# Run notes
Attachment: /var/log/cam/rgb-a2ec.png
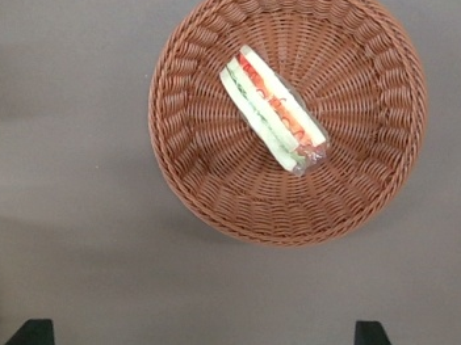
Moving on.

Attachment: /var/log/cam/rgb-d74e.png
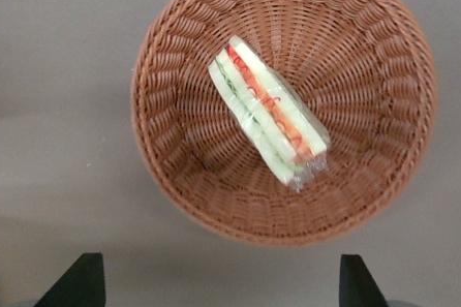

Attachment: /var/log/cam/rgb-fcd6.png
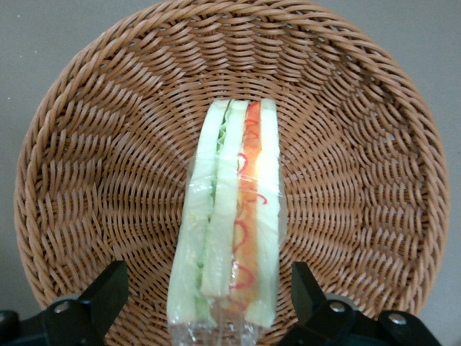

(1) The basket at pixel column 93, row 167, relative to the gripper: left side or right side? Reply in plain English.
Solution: Left, I think.
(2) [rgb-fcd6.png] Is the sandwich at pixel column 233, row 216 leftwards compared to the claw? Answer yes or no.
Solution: No
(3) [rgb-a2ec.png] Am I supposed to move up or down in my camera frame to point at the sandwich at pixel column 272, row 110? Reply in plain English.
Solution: Shift up, then it points at the sandwich at pixel column 272, row 110.
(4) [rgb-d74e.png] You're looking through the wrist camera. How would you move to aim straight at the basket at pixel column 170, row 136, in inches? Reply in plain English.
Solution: Correction is 3.0 in to the left and 0.1 in up.
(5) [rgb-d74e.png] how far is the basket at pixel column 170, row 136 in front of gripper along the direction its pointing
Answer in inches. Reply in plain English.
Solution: Around 10.3 in to go.
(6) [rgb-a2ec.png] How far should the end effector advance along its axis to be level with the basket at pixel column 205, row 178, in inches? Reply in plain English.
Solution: Roughly 16.8 in.
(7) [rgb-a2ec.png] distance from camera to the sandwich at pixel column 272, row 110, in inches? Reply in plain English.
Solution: Estimated at 19.6 in.
